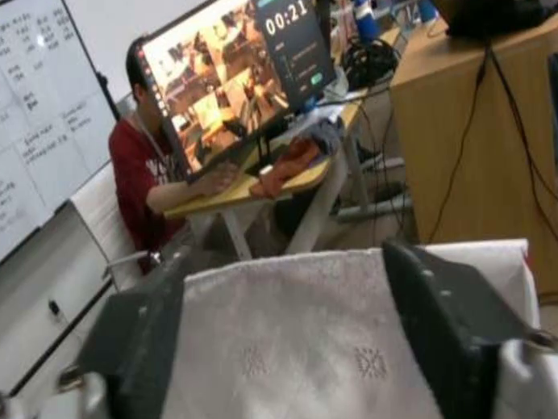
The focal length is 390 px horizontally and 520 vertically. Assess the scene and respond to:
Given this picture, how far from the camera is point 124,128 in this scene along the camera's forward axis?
160.7 centimetres

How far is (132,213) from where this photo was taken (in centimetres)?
163.9

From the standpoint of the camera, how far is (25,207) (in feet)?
6.781

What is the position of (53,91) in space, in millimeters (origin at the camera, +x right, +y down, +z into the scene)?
(-1325, -520, 2232)

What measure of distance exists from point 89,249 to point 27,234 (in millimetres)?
503

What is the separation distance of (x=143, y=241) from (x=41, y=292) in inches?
43.33

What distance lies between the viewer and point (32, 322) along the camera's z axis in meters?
2.227

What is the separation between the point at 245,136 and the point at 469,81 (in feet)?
2.275

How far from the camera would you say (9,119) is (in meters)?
2.028

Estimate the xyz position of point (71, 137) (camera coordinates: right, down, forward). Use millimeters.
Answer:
(-1260, -327, 2303)

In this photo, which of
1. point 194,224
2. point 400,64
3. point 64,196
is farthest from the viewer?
point 64,196

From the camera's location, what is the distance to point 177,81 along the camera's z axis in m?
1.202

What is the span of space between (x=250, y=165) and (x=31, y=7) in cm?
166.4

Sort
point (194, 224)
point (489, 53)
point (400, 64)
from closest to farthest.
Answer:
1. point (489, 53)
2. point (400, 64)
3. point (194, 224)

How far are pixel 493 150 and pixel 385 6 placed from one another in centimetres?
111.8

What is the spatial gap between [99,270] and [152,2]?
1.537 m

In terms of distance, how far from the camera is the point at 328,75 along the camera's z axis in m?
1.391

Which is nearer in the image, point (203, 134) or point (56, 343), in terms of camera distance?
point (203, 134)

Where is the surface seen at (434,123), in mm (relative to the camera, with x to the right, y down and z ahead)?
(501, -207, 1323)

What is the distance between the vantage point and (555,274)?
1.352 meters

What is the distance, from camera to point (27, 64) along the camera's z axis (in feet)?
6.965

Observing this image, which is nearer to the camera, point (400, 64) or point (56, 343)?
point (400, 64)

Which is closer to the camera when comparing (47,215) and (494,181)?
(494,181)
